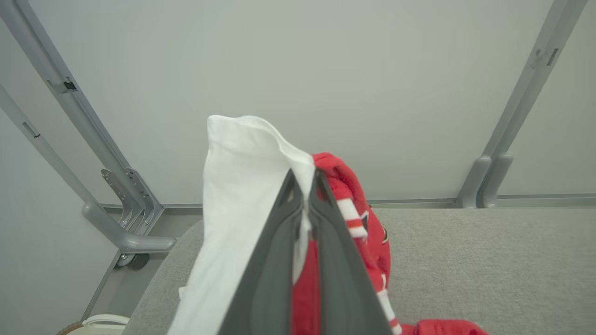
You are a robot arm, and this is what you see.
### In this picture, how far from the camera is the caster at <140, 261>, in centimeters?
roughly 57.6 cm

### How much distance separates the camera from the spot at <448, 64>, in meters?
roughly 0.406 m

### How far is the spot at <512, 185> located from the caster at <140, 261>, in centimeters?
roughly 99.1 cm

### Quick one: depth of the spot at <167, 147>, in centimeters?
roughly 54.0 cm

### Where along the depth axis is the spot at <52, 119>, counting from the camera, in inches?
roughly 18.7 in

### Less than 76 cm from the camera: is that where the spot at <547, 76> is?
yes

